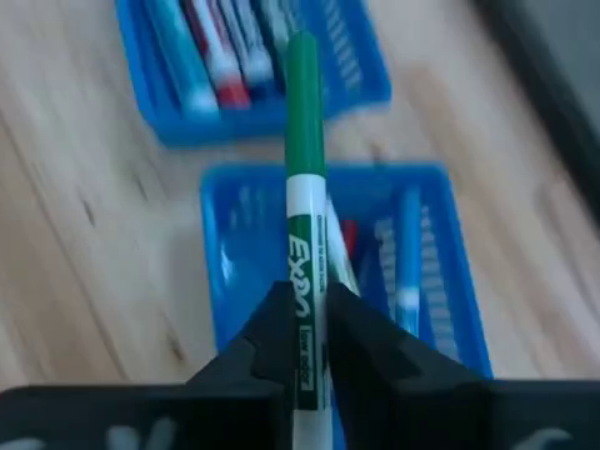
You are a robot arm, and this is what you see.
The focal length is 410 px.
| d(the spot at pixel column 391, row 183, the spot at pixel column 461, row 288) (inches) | 2.2 |
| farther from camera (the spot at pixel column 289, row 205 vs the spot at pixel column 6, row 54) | spot at pixel column 6, row 54 |
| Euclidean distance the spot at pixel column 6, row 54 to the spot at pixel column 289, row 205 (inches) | 6.9 |
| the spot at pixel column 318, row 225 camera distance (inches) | 4.2 |
